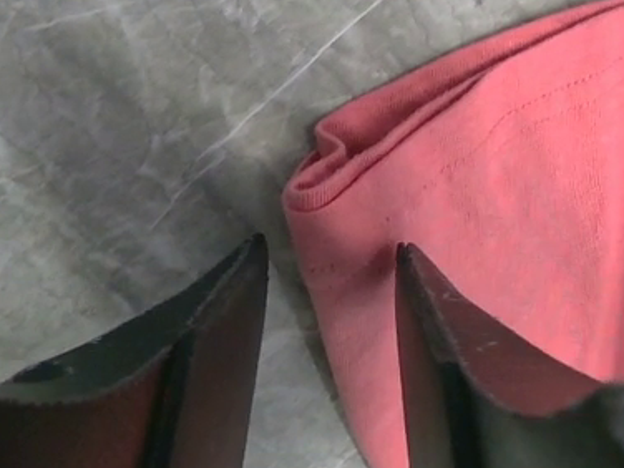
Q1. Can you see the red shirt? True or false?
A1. true

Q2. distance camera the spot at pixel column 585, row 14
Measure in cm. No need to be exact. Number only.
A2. 16

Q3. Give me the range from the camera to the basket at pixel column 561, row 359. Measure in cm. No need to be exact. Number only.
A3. no basket in this image

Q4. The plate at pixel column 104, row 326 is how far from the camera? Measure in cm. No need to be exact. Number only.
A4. not in view

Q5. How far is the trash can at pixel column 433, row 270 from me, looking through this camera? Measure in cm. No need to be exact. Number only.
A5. not in view

